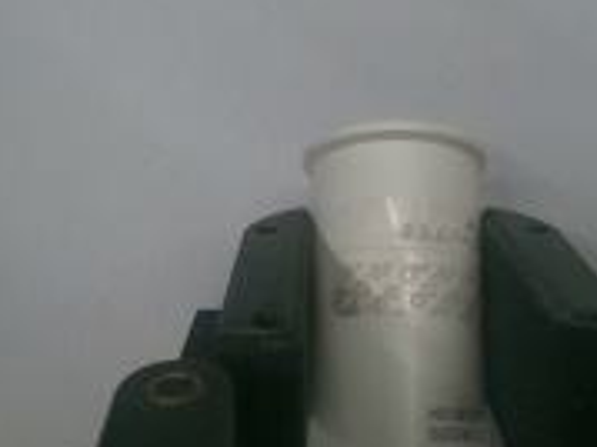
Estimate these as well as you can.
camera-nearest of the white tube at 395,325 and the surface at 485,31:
The white tube at 395,325.
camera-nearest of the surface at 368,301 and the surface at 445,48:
The surface at 368,301.
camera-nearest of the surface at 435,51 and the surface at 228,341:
The surface at 228,341.
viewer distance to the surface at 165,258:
12.6 cm.
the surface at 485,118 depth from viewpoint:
12.0 cm.
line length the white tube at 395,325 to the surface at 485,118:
5.5 cm.
